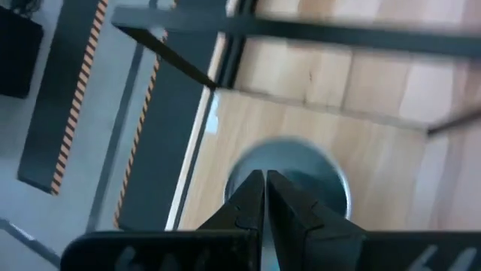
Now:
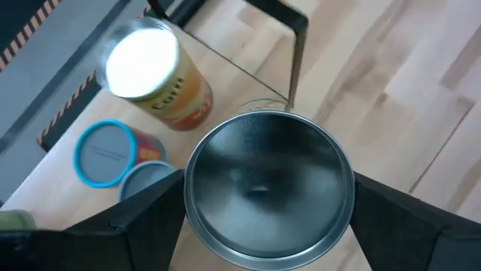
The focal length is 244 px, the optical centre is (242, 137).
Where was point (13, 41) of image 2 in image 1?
[63, 145]
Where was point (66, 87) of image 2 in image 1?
[118, 167]
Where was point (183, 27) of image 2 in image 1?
[232, 86]
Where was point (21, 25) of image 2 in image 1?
[62, 129]
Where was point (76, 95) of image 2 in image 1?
[128, 171]
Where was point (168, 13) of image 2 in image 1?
[213, 77]
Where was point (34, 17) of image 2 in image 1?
[69, 118]
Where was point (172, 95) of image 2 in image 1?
hidden
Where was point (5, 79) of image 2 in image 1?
[69, 180]
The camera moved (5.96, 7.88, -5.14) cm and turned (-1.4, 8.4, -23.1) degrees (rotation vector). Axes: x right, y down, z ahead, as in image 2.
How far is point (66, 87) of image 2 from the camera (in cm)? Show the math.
Match in image 1: (118, 167)
Lens distortion: small
With the camera's turn undone = (118, 167) rotated by (1.4, -8.4, 23.1) degrees = (69, 100)
Shift in y = 100 − 87 = 13 px
Pixels from centre = 100 − 137 = -37 px
Depth = (focal length × move down − pixels from centre × move ahead) ÷ shift = (244 × 7.88 − (-37) × (-5.14)) ÷ 13 = (1922.72 − 190.18) ÷ 13 = 1732.54 ÷ 13 = 133.3 cm
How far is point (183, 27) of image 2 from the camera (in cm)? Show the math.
Match in image 1: (232, 86)
Lens distortion: small
With the camera's turn undone = (232, 86) rotated by (1.4, -8.4, 23.1) degrees = (219, 72)
Shift in y = 72 − 27 = 45 px
Pixels from centre = 72 − 137 = -65 px
Depth = (focal length × move down − pixels from centre × move ahead) ÷ shift = (244 × 7.88 − (-65) × (-5.14)) ÷ 45 = (1922.72 − 334.1) ÷ 45 = 1588.62 ÷ 45 = 35.3 cm
